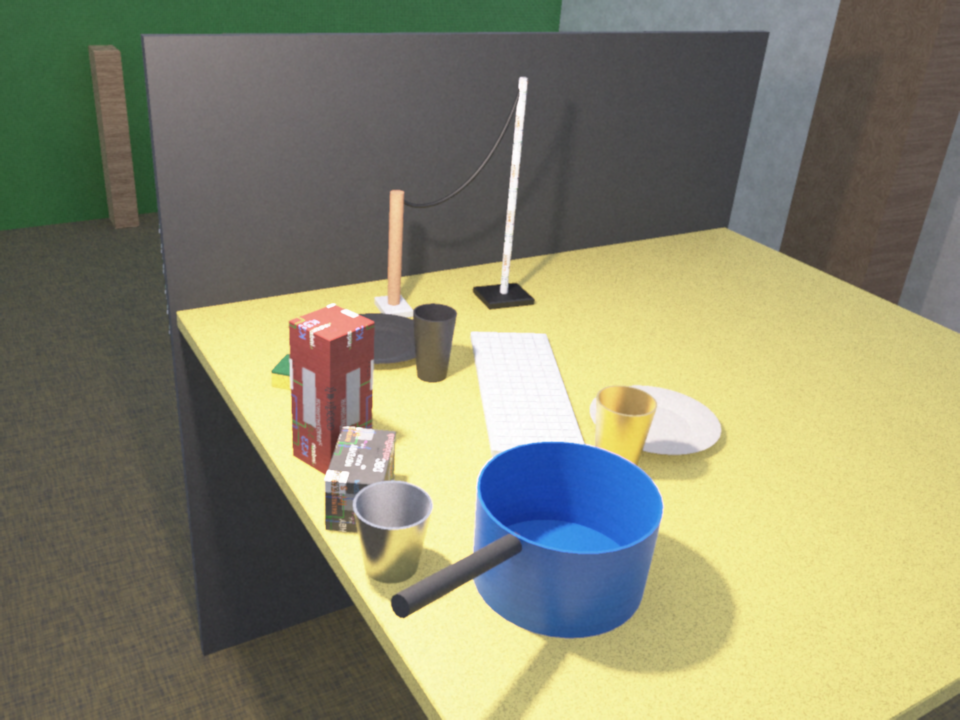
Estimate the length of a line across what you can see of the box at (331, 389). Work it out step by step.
True size ≈ 10.1 cm
Endpoints: (291, 389), (372, 389)
Apparent size = 372 - 291 = 81 px
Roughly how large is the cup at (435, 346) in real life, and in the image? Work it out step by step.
True size ≈ 12.2 cm
Endpoints: (435, 303), (435, 382)
Apparent size = 382 - 303 = 79 px
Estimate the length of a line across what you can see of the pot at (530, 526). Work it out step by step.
True size ≈ 21.7 cm
Endpoints: (518, 626), (541, 441)
Apparent size = √((541 - 518)² + (626 - 441)²) = 186 px
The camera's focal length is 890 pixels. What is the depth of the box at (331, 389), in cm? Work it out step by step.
Depth = focal length · true size / apparent size = 890 · 10.1 / 81 = 111.0 cm
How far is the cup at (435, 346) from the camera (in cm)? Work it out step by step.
Depth = focal length · true size / apparent size = 890 · 12.2 / 79 = 137.4 cm
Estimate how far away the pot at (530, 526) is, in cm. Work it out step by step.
Depth = focal length · true size / apparent size = 890 · 21.7 / 186 = 103.8 cm
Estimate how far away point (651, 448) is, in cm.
123.2
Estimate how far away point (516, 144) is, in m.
1.535
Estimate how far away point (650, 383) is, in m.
1.426
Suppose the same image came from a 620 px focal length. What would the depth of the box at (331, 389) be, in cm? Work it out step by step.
Depth = focal length · true size / apparent size = 620 · 10.1 / 81 = 77.3 cm
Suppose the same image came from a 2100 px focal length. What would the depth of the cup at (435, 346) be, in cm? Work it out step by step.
Depth = focal length · true size / apparent size = 2100 · 12.2 / 79 = 324.3 cm
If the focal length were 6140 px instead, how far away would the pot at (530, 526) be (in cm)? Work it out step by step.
Depth = focal length · true size / apparent size = 6140 · 21.7 / 186 = 716.3 cm
